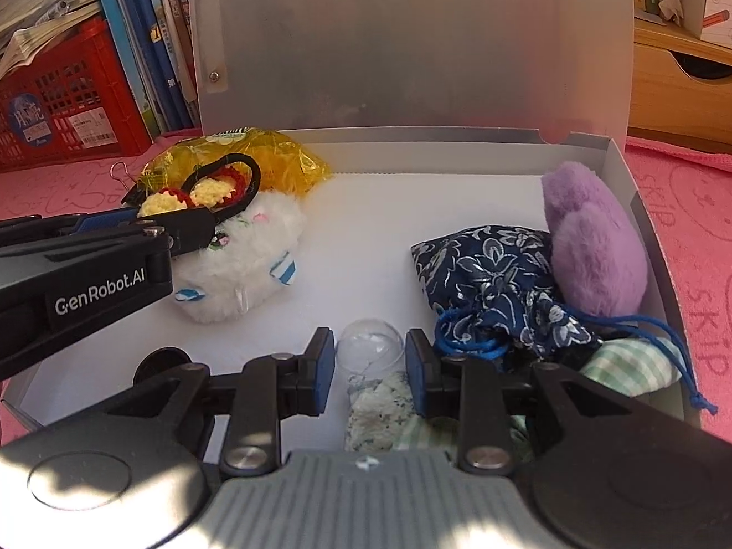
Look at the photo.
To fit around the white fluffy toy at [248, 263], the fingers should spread 4.2 centimeters.
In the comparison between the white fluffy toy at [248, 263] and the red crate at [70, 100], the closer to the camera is the white fluffy toy.
